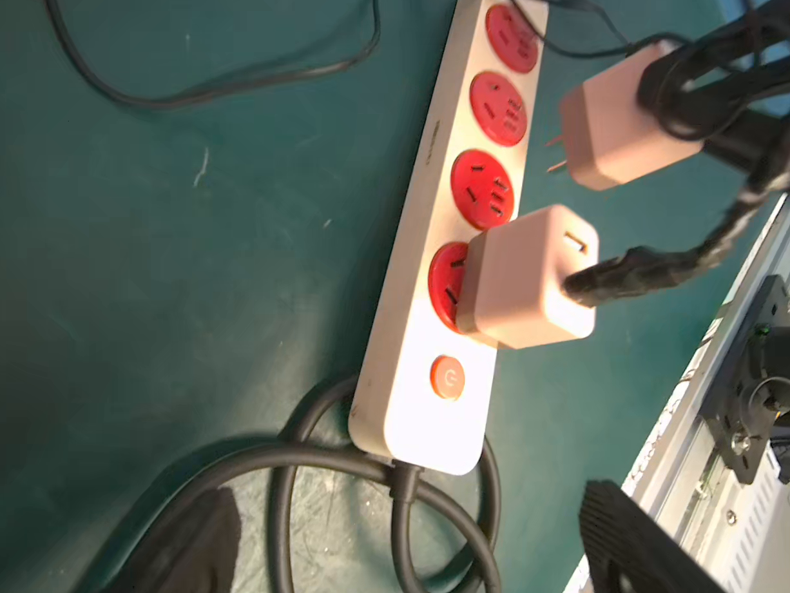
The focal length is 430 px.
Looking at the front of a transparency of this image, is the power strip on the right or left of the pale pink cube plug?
Left
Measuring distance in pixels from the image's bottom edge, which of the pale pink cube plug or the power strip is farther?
The pale pink cube plug
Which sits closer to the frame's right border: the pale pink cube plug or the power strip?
The pale pink cube plug
